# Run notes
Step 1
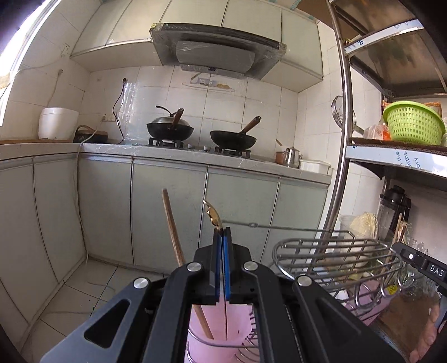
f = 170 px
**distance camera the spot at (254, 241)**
98.3 centimeters

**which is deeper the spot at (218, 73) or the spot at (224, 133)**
the spot at (218, 73)

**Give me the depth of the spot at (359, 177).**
72.7 centimeters

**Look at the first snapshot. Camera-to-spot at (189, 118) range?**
131.7 centimeters

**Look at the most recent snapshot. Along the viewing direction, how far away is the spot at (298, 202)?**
96.4 centimeters

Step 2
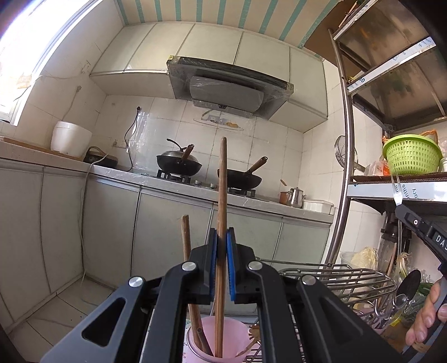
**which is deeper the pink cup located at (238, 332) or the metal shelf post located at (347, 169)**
the metal shelf post

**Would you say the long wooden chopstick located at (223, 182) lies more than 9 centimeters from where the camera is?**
yes

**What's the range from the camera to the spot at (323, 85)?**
115.1 centimeters

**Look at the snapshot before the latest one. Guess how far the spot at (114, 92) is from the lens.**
114.5 centimeters

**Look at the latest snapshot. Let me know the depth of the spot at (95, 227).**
80.2 centimeters

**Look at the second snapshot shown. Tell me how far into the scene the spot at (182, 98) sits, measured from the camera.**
140.4 centimeters

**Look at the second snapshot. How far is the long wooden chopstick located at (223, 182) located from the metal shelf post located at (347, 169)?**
52.9 centimeters

